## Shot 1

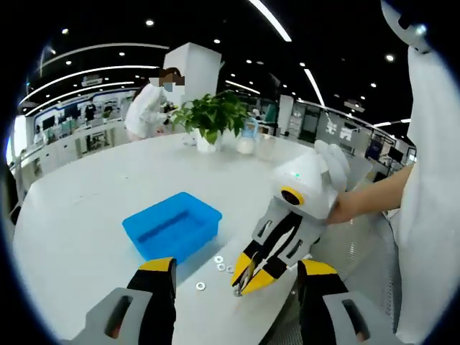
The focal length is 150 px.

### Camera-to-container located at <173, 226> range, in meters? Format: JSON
{"result_m": 0.305}

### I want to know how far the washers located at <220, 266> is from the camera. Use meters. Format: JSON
{"result_m": 0.245}

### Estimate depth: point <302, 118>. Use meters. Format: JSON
{"result_m": 4.479}

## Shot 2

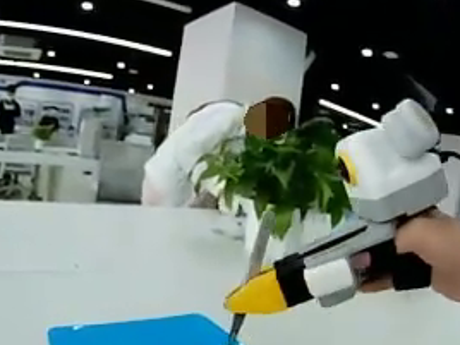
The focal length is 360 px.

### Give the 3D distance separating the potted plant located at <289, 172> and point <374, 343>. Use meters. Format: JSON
{"result_m": 0.375}

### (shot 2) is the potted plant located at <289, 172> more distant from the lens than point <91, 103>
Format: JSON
{"result": false}

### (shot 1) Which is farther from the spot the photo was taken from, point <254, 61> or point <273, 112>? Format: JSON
{"result": "point <254, 61>"}

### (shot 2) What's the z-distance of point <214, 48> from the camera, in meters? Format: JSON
{"result_m": 3.346}

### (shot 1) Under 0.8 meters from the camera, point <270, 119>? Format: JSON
{"result": false}

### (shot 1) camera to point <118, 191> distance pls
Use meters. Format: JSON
{"result_m": 0.371}

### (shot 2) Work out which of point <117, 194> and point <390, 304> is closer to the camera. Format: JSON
{"result": "point <390, 304>"}

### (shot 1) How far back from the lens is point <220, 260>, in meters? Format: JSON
{"result_m": 0.256}

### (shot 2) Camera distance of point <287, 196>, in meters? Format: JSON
{"result_m": 0.769}

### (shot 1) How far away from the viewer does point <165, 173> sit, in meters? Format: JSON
{"result_m": 0.518}

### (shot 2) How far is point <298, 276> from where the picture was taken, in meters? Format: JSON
{"result_m": 0.240}

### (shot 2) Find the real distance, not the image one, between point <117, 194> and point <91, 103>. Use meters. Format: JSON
{"result_m": 2.528}

